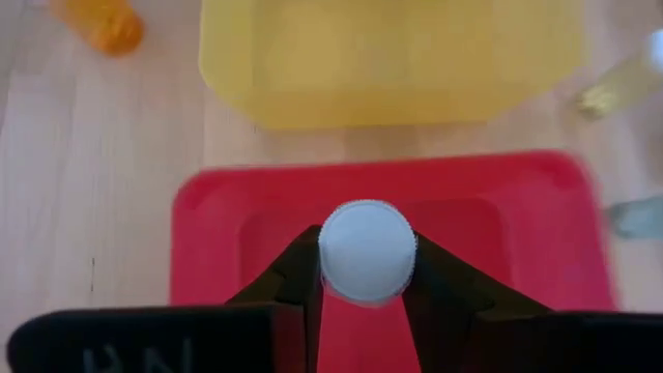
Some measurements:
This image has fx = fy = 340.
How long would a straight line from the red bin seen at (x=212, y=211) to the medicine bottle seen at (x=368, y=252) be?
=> roughly 0.109 metres
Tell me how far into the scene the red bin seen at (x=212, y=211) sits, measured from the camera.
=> roughly 0.170 metres
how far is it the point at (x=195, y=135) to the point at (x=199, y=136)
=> roughly 0.003 metres
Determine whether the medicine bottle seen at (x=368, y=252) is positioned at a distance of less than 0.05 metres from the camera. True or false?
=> false
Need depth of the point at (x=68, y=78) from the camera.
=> roughly 0.236 metres
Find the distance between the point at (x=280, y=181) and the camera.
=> roughly 0.162 metres
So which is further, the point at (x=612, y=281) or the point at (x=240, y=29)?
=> the point at (x=240, y=29)
